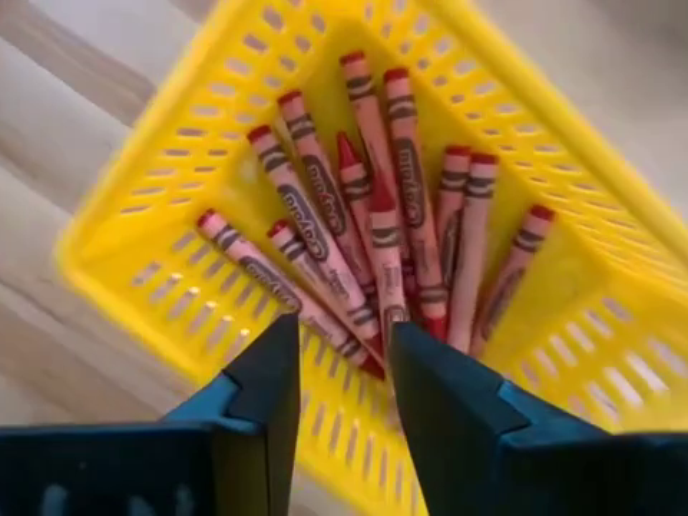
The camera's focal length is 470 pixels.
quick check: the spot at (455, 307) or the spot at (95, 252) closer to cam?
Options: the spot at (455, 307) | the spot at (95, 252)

the spot at (95, 252)

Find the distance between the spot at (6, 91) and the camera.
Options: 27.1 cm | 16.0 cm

16.0 cm

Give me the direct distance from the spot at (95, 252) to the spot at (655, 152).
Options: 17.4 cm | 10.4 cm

17.4 cm

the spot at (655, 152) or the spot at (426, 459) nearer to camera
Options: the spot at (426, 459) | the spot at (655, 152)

the spot at (426, 459)

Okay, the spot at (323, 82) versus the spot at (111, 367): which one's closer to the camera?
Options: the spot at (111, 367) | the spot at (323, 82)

the spot at (323, 82)

